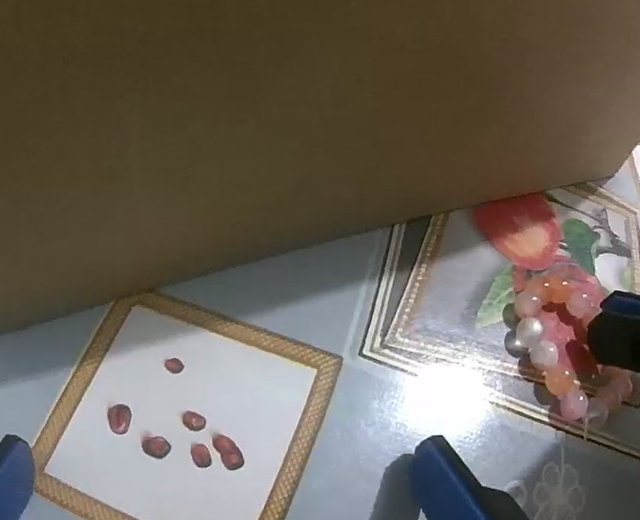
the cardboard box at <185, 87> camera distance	8 centimetres
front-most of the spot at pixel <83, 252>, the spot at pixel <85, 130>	the spot at pixel <85, 130>
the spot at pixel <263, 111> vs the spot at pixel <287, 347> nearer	the spot at pixel <263, 111>
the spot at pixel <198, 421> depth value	11 centimetres
